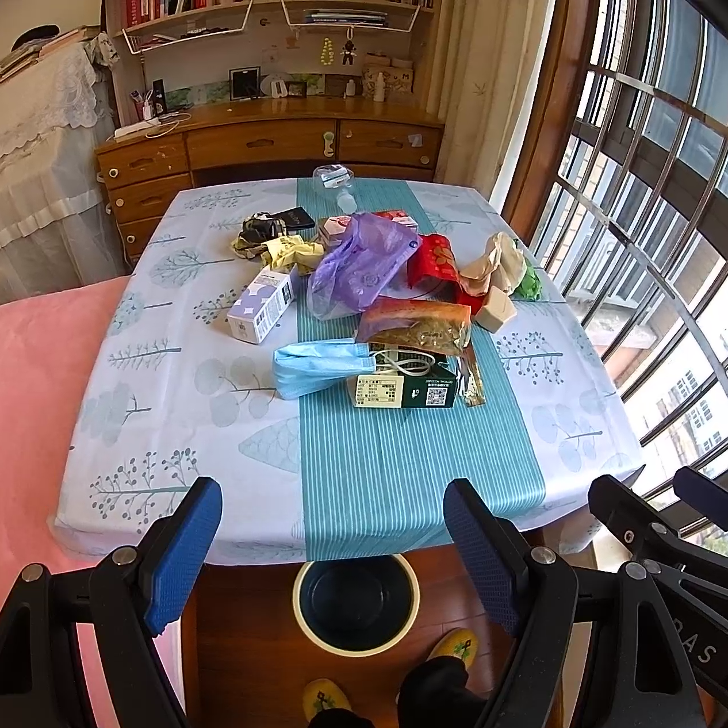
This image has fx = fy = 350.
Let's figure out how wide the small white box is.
A grasp on the small white box requires a jaw opening of about 0.050 metres.
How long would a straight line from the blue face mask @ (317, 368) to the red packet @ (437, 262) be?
The distance from the blue face mask to the red packet @ (437, 262) is 0.225 metres.
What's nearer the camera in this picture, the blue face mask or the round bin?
Between the round bin and the blue face mask, the nearer to the camera turns out to be the blue face mask.
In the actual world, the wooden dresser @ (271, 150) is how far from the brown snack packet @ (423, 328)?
The wooden dresser and the brown snack packet @ (423, 328) sit about 0.977 metres from each other.
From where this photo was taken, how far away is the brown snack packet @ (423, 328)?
The z-distance from the camera to the brown snack packet @ (423, 328) is 0.301 metres.
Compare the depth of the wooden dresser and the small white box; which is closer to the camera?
Between the wooden dresser and the small white box, the one more in the foreground is the small white box.
